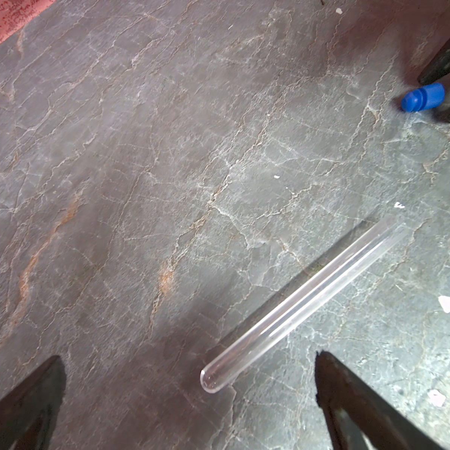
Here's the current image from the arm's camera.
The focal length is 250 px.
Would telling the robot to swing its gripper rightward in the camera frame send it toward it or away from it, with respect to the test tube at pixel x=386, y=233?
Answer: toward it
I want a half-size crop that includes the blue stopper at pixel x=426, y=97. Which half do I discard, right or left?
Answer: left
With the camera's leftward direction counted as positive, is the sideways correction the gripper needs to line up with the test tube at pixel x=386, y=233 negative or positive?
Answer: negative
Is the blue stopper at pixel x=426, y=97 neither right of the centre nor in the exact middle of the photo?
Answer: no
